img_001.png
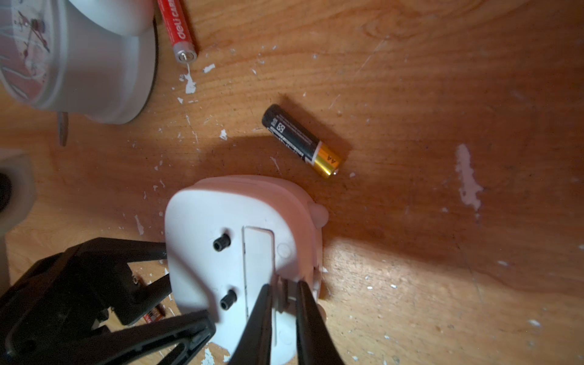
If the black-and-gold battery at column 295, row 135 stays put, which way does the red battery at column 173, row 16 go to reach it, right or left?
right
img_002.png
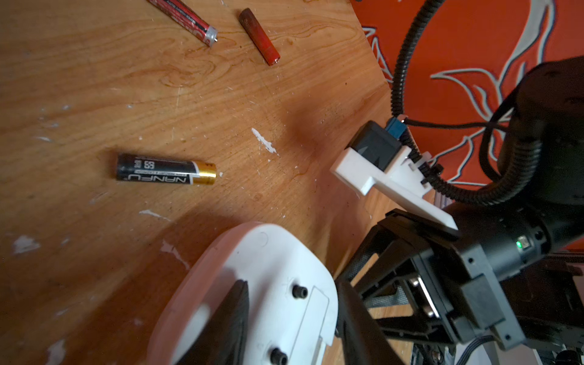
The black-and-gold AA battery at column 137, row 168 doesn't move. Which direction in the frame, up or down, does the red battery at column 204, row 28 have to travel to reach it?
down
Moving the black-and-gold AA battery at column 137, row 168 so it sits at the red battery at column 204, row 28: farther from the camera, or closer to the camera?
farther
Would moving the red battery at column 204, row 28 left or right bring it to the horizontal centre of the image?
right
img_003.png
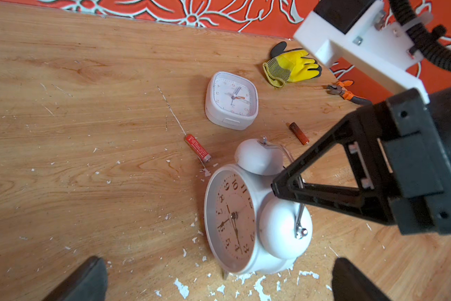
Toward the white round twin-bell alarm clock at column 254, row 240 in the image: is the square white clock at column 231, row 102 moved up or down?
down
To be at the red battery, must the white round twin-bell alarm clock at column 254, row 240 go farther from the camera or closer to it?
farther
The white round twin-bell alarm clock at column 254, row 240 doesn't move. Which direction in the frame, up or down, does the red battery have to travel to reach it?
down
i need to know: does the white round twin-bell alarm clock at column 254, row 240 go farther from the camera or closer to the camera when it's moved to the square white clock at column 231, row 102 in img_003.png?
farther
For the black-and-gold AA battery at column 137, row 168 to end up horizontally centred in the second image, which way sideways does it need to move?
right
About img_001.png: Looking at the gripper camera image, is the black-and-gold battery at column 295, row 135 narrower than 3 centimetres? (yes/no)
Yes
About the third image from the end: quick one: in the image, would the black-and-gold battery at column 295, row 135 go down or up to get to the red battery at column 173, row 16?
up
